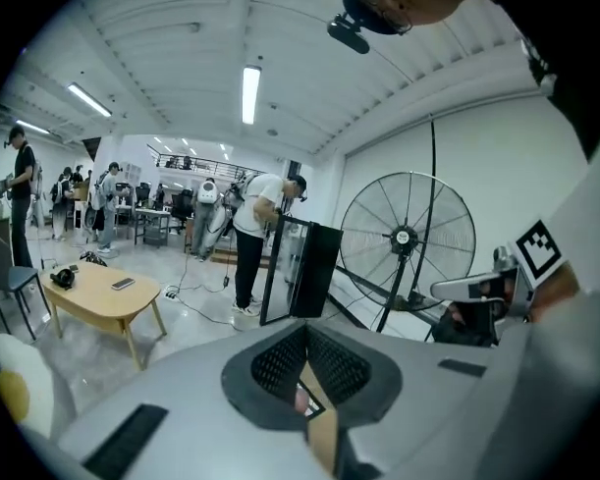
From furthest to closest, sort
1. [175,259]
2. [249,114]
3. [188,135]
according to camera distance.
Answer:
[188,135]
[175,259]
[249,114]

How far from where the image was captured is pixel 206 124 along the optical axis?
273.5 cm

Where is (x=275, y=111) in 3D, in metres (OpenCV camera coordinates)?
(-0.477, -2.422, 2.271)

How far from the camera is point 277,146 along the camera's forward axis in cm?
354.0

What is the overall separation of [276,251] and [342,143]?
2.59 m

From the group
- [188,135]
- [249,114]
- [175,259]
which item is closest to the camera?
[249,114]

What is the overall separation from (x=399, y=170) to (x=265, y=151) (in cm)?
327.4

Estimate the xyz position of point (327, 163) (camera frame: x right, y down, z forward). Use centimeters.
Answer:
(62.8, -178.5, 319.3)

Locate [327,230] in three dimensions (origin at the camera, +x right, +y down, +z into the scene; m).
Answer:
(0.285, -0.103, 1.520)

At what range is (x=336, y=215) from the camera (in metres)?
2.92

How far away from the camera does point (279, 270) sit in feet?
4.30

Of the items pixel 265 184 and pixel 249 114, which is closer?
pixel 265 184

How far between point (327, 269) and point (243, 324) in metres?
1.04

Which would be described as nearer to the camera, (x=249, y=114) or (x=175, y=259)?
(x=249, y=114)

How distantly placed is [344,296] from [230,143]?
170.04 inches

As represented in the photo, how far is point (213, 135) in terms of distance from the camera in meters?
3.03

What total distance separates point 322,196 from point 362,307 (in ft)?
7.84

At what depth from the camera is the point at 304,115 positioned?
227.9 cm

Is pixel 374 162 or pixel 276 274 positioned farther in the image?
pixel 374 162

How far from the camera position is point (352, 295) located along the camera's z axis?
6.016 ft

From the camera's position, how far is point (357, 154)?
2.49 metres

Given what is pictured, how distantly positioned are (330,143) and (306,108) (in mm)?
1070

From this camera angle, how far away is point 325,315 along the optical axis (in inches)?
69.20
